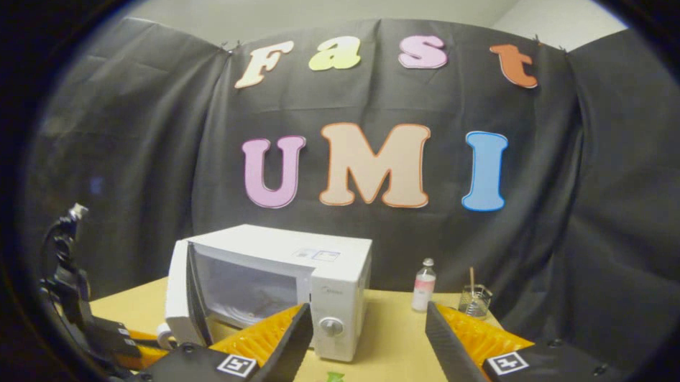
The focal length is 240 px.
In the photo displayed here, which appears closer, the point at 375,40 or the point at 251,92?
the point at 375,40

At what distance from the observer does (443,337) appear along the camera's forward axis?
91 millimetres

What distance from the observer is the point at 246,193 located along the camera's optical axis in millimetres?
881

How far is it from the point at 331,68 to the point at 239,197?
694 mm

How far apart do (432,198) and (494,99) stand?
49.1 cm

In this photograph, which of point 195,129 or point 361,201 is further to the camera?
point 195,129

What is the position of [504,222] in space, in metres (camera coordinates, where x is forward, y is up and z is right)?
(0.632, -0.111, 0.558)

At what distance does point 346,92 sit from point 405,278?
2.603 ft

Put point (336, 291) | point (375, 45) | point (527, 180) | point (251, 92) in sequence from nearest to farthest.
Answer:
point (336, 291)
point (527, 180)
point (375, 45)
point (251, 92)

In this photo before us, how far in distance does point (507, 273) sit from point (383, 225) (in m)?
0.519

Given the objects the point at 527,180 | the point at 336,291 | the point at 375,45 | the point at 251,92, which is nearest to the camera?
the point at 336,291

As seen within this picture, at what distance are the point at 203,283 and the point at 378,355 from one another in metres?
0.463

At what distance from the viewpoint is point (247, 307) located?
48.4cm

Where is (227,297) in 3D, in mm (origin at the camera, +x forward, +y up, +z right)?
(506, -312, -317)

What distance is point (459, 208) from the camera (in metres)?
0.678

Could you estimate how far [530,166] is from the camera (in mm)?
602

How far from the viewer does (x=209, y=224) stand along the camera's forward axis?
947 millimetres

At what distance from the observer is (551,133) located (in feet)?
1.820

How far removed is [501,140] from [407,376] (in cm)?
83.5

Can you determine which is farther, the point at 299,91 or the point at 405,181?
the point at 299,91

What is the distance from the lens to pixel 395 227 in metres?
0.731

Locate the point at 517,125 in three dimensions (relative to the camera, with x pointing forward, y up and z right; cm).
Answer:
(61.3, 29.2, 62.2)

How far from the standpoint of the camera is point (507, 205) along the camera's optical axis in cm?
63.2
